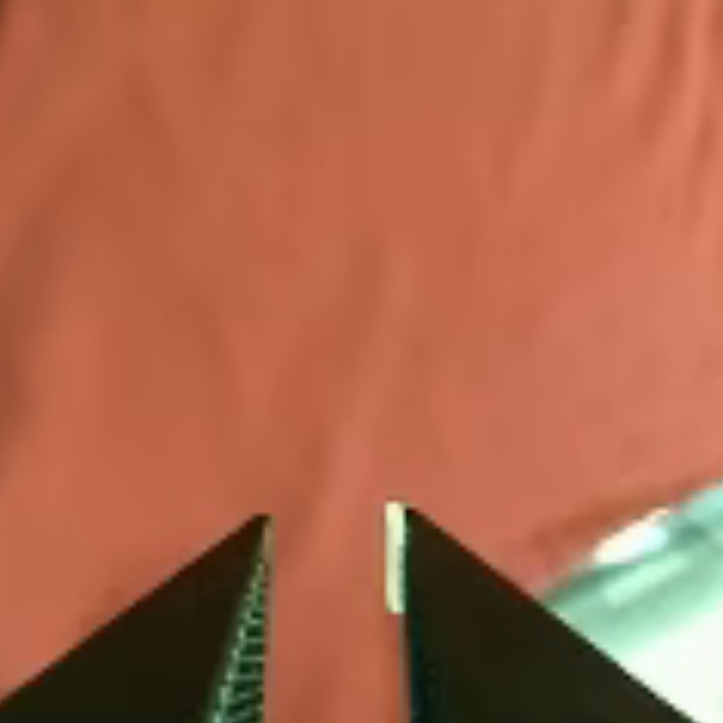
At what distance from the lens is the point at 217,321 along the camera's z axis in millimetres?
393

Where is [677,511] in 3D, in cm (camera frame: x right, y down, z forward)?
(12.3, 5.9, 57.7)

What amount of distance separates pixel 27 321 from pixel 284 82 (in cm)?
9.1

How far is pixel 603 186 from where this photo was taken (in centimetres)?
47.5

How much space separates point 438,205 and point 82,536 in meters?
0.140

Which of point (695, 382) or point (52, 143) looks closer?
point (52, 143)

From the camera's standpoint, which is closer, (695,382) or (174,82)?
(174,82)

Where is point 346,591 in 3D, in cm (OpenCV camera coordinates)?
(-0.5, 7.2, 45.9)

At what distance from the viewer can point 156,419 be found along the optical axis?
0.391 metres

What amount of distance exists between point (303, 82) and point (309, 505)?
0.127 m

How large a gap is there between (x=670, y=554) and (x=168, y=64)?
0.315 meters

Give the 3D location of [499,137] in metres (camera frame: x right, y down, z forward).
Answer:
(0.041, -0.066, 0.437)

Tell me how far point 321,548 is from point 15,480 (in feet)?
0.363

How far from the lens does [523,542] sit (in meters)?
0.509

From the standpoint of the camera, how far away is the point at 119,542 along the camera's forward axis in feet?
1.298

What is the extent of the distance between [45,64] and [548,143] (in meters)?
0.175

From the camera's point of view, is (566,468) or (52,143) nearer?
(52,143)

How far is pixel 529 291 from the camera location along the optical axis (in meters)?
0.470

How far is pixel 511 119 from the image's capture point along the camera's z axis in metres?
0.438

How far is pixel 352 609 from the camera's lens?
0.463 meters

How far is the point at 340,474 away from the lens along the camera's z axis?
1.448ft
